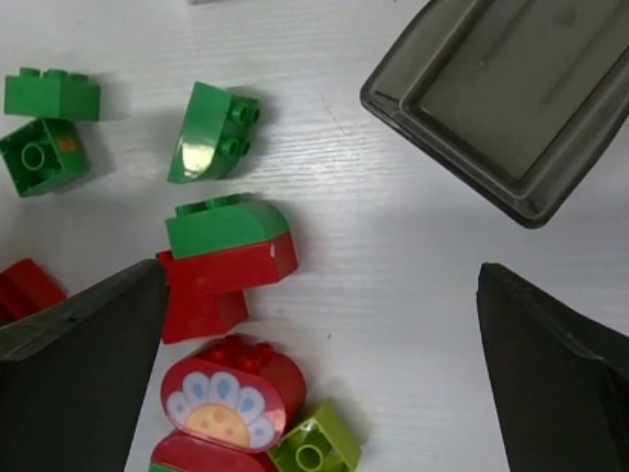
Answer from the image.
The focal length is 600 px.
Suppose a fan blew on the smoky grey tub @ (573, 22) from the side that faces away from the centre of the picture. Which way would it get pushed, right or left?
left

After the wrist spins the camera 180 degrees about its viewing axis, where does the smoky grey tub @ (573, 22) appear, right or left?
left

